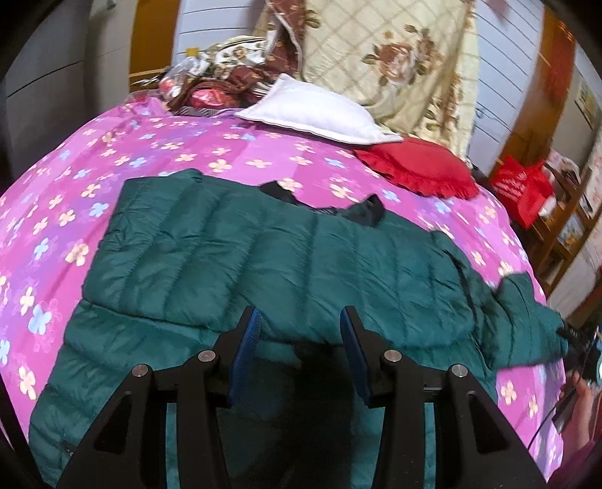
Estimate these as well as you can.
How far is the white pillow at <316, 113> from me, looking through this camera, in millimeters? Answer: Roughly 532 mm
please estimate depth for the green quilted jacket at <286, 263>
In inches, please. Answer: Roughly 7.4 in
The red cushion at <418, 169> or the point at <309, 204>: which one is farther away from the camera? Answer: The red cushion at <418, 169>
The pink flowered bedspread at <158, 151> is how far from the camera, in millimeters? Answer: Roughly 386 mm
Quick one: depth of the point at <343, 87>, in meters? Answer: Roughly 0.730 m
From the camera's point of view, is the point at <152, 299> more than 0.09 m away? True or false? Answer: True
